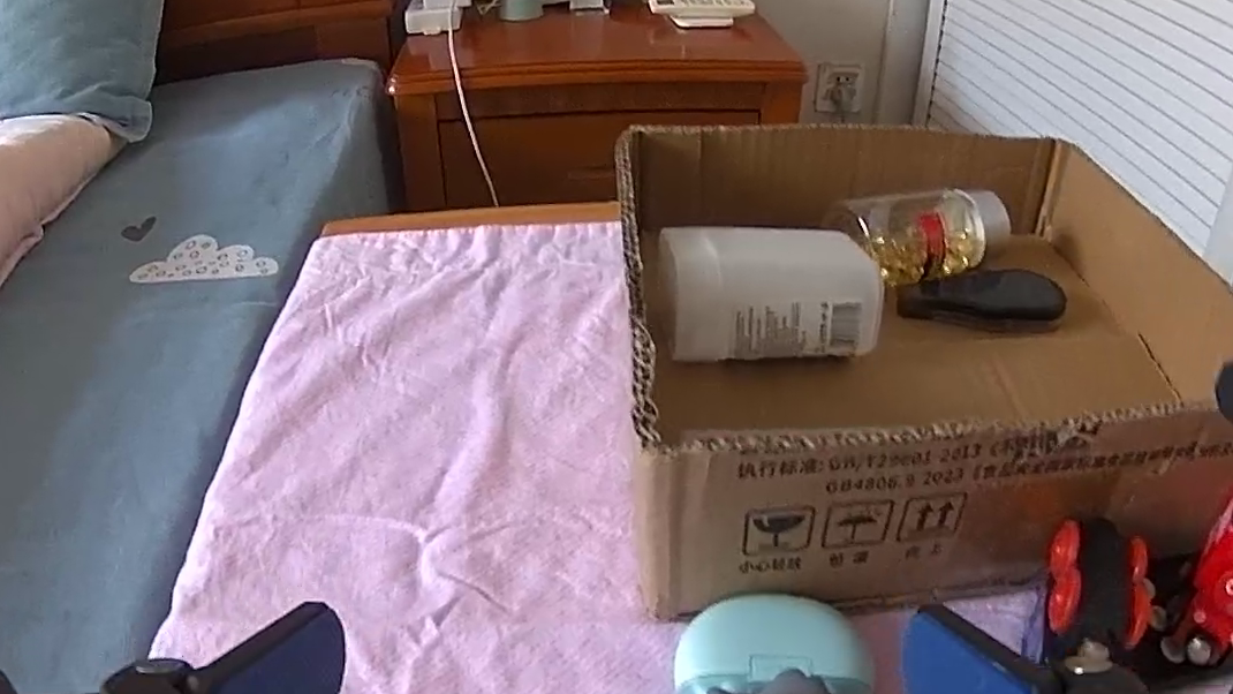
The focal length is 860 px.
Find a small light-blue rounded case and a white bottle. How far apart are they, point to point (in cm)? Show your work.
Small light-blue rounded case: at (739, 640), depth ≈ 24.3 cm
White bottle: at (746, 292), depth ≈ 32.0 cm
Gap across the image ≈ 11.2 cm
Depth gap = 32.0 - 24.3 = 7.7 cm
Total distance = sqrt(gap across the image^2 + depth gap^2) = sqrt(11.2^2 + 7.7^2) = 13.6 cm
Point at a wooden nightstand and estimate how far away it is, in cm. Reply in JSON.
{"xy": [553, 88], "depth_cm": 90.1}
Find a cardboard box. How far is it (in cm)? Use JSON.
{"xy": [918, 468], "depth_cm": 23.1}
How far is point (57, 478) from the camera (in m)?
0.432
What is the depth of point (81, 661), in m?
0.340
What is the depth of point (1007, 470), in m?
0.235
